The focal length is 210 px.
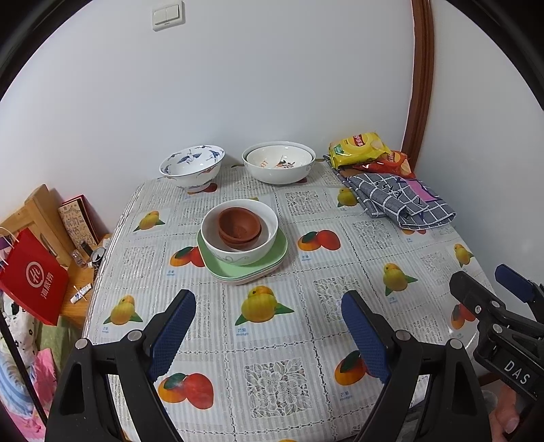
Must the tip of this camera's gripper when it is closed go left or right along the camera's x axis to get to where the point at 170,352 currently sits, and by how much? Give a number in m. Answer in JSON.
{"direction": "left", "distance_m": 0.044}

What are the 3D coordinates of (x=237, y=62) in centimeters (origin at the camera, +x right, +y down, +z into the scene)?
(-8.3, -47.2, 41.6)

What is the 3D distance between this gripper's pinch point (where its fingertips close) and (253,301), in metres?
0.19

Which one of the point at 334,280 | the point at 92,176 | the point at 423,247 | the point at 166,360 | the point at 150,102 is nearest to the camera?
the point at 166,360

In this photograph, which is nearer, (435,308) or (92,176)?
(435,308)

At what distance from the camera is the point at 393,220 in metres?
0.42

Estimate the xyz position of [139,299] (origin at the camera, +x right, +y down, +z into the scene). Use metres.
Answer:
(-0.229, 0.111, 0.308)

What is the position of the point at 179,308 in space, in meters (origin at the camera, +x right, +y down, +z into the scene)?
(-0.044, 0.036, 0.093)

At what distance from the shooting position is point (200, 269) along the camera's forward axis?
1.166ft

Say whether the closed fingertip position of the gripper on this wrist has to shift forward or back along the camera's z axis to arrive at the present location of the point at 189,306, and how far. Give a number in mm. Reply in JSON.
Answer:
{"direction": "back", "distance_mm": 26}

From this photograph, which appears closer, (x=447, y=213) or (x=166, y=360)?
(x=166, y=360)

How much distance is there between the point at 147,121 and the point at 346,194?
60.3 centimetres

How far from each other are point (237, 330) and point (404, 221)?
0.40m

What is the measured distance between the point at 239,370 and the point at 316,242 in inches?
10.38

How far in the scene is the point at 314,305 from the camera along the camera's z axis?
303mm

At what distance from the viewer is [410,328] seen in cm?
25.8

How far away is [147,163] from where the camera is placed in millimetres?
565

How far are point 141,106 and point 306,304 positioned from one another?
661 millimetres

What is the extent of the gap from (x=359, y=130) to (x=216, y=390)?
78.2cm

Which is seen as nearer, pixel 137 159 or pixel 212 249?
pixel 212 249

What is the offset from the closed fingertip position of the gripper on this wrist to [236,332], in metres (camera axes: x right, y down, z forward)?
(-0.045, 0.101, 0.145)

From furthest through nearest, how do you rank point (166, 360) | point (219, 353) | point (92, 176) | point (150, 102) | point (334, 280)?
1. point (92, 176)
2. point (150, 102)
3. point (334, 280)
4. point (219, 353)
5. point (166, 360)

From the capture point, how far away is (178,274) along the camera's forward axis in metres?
0.35

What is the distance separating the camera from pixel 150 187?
561 mm

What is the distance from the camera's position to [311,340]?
0.26 m

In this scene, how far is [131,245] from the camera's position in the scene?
39.6 cm

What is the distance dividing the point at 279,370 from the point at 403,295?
239 millimetres
